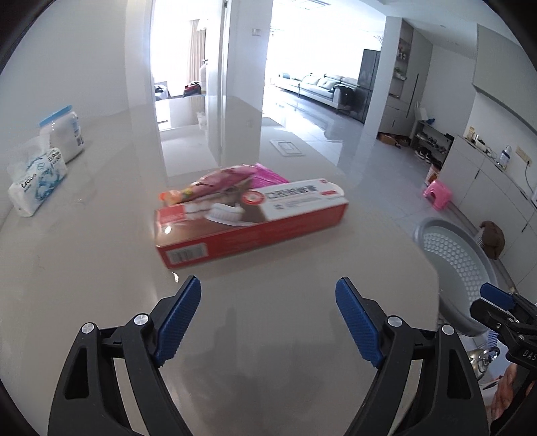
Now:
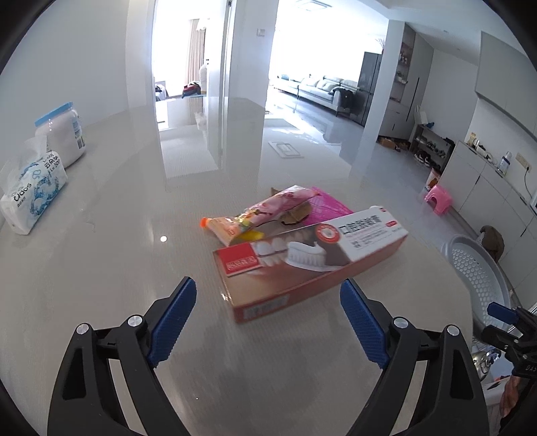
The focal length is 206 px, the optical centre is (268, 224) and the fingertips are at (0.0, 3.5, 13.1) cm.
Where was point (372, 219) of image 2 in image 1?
[306, 188]
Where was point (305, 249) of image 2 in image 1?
[226, 208]
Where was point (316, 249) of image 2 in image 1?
[236, 209]
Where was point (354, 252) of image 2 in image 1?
[274, 212]
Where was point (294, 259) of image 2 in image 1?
[214, 215]
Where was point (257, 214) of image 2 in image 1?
[198, 185]
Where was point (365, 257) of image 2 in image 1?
[286, 217]
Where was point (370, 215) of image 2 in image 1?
[306, 185]
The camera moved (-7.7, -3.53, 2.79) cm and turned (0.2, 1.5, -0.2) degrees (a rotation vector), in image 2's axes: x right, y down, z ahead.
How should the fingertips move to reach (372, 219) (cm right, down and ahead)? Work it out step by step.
Match in image 1: (306, 188)
Lens distortion: too large to triangulate
Depth ≈ 20.8 cm
Right of the camera ≈ 11.5 cm
Down from the camera ≈ -0.5 cm
From the fingertips = (right, down, depth) - fingertips = (11.5, -0.5, 20.8) - (0.0, 3.5, 13.1) = (11.5, -4.0, 7.7) cm
Would closing now pinch that exact spot? no
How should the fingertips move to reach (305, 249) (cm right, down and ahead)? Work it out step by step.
Match in image 1: (226, 208)
Lens distortion: small
Corrected for the turn = (226, 208) rotated by (-0.2, -1.5, 0.2) degrees = (220, 208)
Parallax in x = 220 - 305 = -85 px
Pixels from centre = 220 - 268 = -48 px
Depth = (focal length × move right - pixels from centre × move ahead) / parallax = (206 × (-7.7) - (-48) × 2.79) / (-85) = (-1586.2 - (-133.92)) / (-85) = -1452.28 / (-85) = 17.1 cm
Right of the camera = (x - centre x) × depth / focal length = (305 - 268) × 17.1 / 206 = 3.1 cm
Down from the camera = (y - centre y) × depth / focal length = (249 - 224) × 17.1 / 206 = 2.1 cm
From the fingertips = (right, down, depth) - fingertips = (3.1, 2.1, 17.1) - (0.0, 3.5, 13.1) = (3.1, -1.4, 4.0) cm
Would closing now pinch that exact spot? no
